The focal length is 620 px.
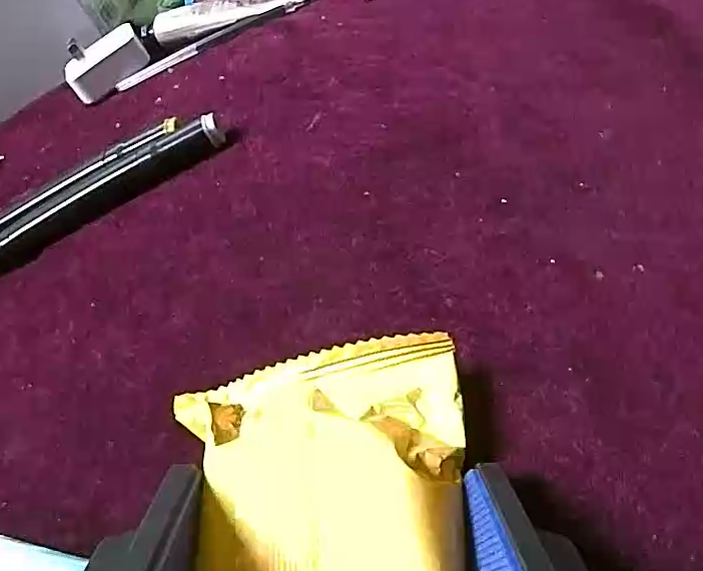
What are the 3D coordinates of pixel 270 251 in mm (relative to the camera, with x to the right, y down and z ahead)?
(-25, -10, 189)

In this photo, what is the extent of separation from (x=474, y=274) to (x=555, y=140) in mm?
54

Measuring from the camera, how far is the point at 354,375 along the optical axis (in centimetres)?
12.4

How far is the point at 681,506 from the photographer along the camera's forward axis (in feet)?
0.330

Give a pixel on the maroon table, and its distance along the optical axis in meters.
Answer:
[664,271], 0.134 meters

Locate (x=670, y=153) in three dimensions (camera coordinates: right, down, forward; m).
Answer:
(0.089, -0.038, 0.155)

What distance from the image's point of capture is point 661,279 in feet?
0.436

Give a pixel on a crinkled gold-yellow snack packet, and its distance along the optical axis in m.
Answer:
(328,522), 0.100 m

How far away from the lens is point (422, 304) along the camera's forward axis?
15.5 centimetres

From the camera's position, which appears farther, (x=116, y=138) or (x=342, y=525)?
(x=116, y=138)

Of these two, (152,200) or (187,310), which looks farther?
(152,200)

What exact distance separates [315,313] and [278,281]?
0.064 ft

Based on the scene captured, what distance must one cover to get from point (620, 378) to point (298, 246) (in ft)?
0.334

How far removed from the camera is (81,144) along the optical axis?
304mm

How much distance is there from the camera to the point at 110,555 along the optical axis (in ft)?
0.280

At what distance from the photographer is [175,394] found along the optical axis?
167 mm

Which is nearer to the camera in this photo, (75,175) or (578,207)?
(578,207)

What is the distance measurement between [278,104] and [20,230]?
0.126 m

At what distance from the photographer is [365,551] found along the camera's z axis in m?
0.096
